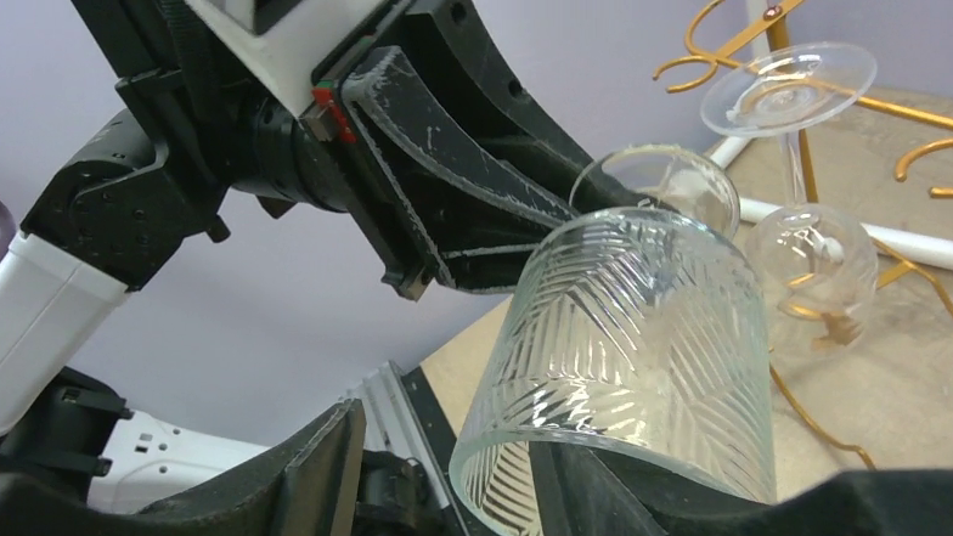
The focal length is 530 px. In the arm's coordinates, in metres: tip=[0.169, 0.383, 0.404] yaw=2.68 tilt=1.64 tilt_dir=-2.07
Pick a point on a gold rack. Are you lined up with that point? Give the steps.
Gold rack: at (771, 24)
Where the gripper would land if lowered vertically: below the image
Error right in the image: about 0.177 m
Error up in the image: about 0.226 m
Image right, in the arm's axes = (cos(yaw), sin(yaw)) = (cos(2.68), sin(2.68)) = (-0.895, 0.445)
Image up, in the arm's axes = (-sin(yaw), cos(yaw)) = (-0.445, -0.895)
Move = error right * image right + error up * image up = 0.177 * (-0.895, 0.445) + 0.226 * (-0.445, -0.895) = (-0.259, -0.124) m
Target = tip + move = (0.169, 0.383) + (-0.259, -0.124) = (-0.090, 0.259) m
Length of the move = sqrt((-0.259)^2 + (-0.124)^2) = 0.287 m
Lined up (within 0.02 m)? 0.287 >= 0.02, so no
